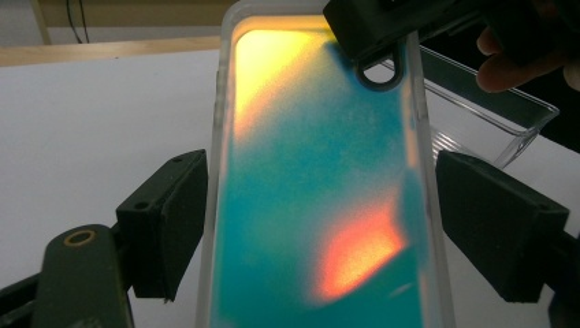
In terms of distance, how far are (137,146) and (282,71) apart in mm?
175

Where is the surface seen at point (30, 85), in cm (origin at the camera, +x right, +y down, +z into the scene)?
(-23.3, -7.1, 26.5)

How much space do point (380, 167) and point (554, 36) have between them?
0.407 feet

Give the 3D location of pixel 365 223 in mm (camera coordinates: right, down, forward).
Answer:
(21, 16, 81)

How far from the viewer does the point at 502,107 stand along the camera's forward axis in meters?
0.269

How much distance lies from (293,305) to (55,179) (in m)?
0.194

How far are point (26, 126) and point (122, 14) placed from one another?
1043mm

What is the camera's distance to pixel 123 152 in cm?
22.2

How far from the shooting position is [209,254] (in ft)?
0.261

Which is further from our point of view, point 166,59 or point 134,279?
point 166,59

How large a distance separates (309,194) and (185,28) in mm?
1275

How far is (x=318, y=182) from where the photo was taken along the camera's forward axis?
0.282 ft

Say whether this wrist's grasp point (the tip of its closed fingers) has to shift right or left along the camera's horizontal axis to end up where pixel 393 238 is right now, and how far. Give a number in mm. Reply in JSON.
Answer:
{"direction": "right", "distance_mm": 18}

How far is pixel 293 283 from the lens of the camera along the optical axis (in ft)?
0.251

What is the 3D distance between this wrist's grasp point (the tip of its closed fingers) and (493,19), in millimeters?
108

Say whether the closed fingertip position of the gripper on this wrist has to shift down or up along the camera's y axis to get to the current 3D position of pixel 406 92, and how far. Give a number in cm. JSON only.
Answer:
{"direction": "up", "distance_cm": 2.5}

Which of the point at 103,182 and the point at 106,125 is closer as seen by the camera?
the point at 103,182

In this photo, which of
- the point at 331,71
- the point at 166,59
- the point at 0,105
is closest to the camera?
the point at 331,71

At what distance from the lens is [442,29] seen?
0.440ft

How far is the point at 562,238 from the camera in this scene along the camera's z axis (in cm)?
6.4

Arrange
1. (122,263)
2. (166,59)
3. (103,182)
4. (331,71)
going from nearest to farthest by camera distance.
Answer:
(122,263) → (331,71) → (103,182) → (166,59)

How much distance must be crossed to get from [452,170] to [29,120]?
290 millimetres

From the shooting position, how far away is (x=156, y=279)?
6.7 centimetres

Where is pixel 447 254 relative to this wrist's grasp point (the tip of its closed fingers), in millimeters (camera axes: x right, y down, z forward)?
(99, 61, 92)

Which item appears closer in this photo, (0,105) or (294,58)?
(294,58)

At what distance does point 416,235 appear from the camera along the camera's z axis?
8.0cm

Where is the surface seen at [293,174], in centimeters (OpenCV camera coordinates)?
(0.1, 0.3, 8.7)
